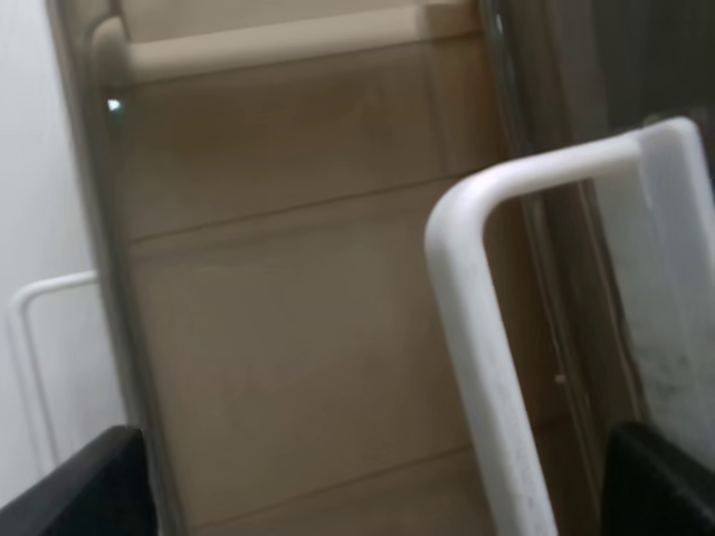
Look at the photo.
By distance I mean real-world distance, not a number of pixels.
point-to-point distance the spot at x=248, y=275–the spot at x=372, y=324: 63 mm
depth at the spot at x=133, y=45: 285 mm
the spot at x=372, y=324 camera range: 317 mm
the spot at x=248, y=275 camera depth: 303 mm
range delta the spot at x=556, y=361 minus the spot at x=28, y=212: 53 mm
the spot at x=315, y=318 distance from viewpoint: 310 mm
